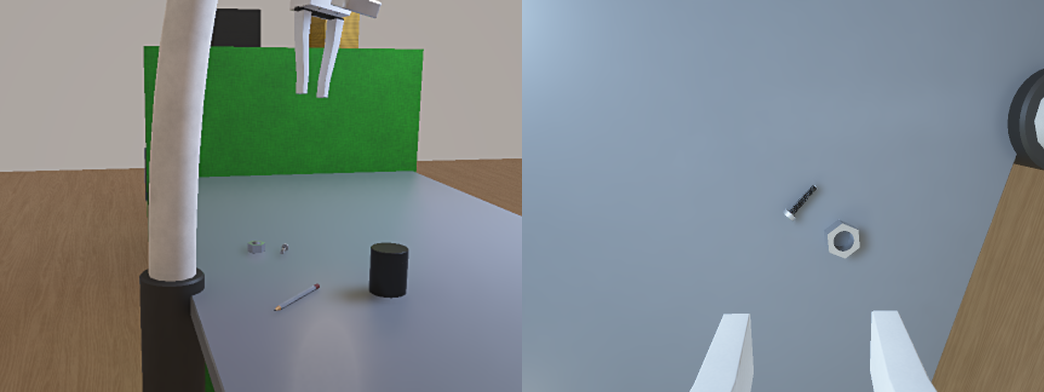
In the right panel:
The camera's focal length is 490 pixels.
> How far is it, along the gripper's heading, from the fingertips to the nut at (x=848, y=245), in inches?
About 9.8 inches
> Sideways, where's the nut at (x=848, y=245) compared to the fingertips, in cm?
Right: 3.2 centimetres
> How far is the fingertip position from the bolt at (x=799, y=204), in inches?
About 9.9 inches
